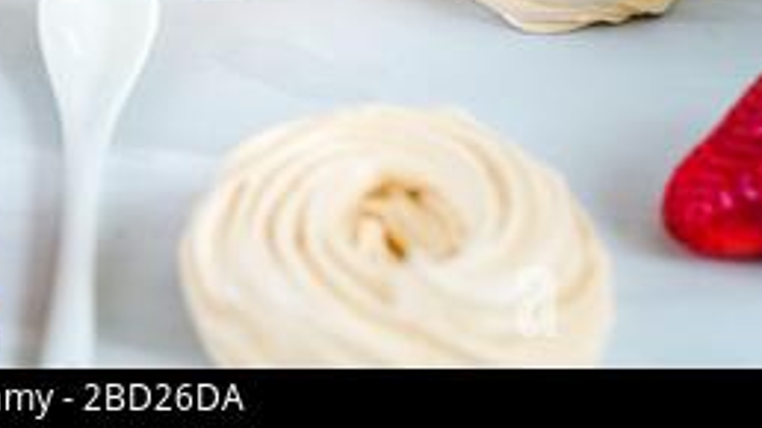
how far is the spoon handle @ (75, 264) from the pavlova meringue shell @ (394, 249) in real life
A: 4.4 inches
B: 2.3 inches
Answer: B: 2.3 inches
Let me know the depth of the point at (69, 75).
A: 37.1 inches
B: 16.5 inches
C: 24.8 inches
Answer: C: 24.8 inches
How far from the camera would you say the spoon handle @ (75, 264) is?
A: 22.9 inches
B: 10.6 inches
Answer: A: 22.9 inches
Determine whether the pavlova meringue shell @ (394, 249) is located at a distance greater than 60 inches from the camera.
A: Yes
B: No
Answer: B: No
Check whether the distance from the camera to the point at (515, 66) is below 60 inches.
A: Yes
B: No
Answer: A: Yes
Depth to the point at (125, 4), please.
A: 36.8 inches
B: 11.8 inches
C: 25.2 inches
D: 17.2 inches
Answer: C: 25.2 inches
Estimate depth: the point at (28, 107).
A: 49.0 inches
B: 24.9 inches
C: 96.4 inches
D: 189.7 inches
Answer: B: 24.9 inches
